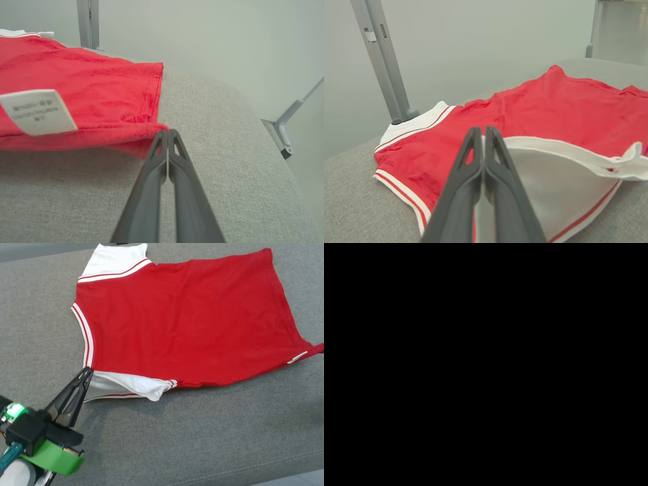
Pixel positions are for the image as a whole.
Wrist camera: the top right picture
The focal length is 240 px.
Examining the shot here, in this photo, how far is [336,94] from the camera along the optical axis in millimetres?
582

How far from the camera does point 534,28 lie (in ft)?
3.070

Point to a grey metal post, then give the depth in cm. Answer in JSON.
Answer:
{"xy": [374, 38], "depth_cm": 59.8}

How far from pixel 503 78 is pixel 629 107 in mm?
592

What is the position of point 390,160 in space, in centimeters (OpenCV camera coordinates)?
(-12.5, 5.2, 30.5)

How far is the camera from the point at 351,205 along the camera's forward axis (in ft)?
0.858

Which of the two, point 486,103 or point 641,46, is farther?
point 641,46

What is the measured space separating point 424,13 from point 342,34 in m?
0.227

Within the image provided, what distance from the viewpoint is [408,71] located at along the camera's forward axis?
27.28 inches

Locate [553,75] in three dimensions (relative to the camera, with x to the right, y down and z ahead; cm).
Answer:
(14.3, -9.6, 50.3)

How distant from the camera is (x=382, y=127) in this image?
68.7 cm

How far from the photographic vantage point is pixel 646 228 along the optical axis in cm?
22.2

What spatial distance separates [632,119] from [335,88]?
25.27 inches

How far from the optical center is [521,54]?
94.5cm

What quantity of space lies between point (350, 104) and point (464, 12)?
1.432 feet

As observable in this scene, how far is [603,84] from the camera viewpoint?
1.504ft

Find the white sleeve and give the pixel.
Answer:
[557, 182]

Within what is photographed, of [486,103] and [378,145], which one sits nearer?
[378,145]

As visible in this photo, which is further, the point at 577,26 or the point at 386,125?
the point at 577,26
